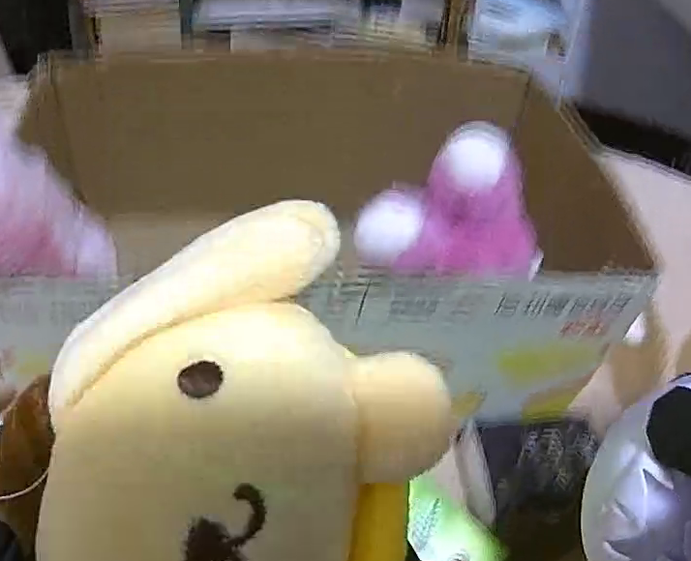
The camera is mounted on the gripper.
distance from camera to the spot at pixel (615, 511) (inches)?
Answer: 5.5
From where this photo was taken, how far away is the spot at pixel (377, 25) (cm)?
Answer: 105.2
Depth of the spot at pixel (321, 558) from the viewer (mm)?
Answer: 77
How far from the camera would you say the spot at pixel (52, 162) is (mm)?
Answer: 252
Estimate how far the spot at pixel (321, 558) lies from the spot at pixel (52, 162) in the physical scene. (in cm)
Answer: 23.9
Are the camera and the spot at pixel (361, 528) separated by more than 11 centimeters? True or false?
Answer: false
